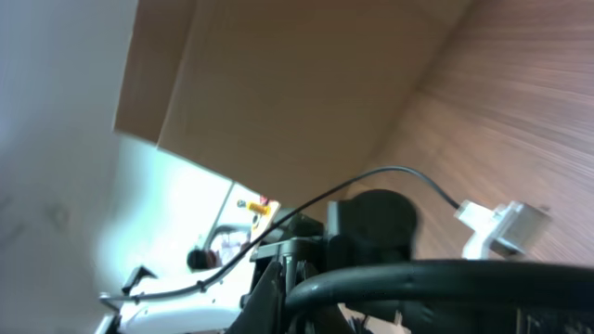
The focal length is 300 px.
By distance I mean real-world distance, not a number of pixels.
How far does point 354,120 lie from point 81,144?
2.529 metres

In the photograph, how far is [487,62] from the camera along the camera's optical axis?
1.919 feet

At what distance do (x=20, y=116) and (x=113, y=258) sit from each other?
149.5 cm

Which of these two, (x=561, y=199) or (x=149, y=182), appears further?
(x=149, y=182)

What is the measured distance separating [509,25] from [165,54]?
30.50 inches

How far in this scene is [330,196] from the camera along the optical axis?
3.199ft

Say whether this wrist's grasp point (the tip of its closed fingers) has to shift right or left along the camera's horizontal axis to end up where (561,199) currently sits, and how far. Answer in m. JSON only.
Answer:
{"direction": "right", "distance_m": 0.332}

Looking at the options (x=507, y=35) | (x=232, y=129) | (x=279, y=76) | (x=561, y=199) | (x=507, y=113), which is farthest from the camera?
(x=232, y=129)

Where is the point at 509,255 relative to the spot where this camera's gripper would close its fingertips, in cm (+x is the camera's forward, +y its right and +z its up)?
(15.0, 17.7, -3.8)

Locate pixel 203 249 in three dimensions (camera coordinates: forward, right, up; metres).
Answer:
(2.985, -0.897, -0.822)

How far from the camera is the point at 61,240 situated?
9.349 feet

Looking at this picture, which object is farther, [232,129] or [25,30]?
[25,30]

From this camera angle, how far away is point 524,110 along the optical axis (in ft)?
1.529

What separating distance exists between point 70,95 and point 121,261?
1648 millimetres

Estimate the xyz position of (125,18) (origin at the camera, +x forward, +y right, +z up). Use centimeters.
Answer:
(211.9, -119.6, 105.6)

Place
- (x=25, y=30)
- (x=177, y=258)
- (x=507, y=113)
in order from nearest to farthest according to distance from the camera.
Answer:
(x=507, y=113)
(x=25, y=30)
(x=177, y=258)

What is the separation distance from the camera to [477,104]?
0.568m

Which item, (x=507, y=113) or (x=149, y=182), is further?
(x=149, y=182)

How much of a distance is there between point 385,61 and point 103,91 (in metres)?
2.319

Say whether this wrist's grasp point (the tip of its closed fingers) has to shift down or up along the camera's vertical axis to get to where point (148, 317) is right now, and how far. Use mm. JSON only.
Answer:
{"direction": "down", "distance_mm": 122}

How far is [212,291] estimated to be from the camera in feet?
0.981

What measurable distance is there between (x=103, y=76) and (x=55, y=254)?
6.206ft

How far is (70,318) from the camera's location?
3250 millimetres

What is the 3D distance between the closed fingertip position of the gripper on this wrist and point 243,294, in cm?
20.6

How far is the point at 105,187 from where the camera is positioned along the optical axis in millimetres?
2657

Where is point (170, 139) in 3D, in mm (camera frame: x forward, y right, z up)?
(887, -366, 79)

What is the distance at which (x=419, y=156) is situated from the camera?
67.7 centimetres
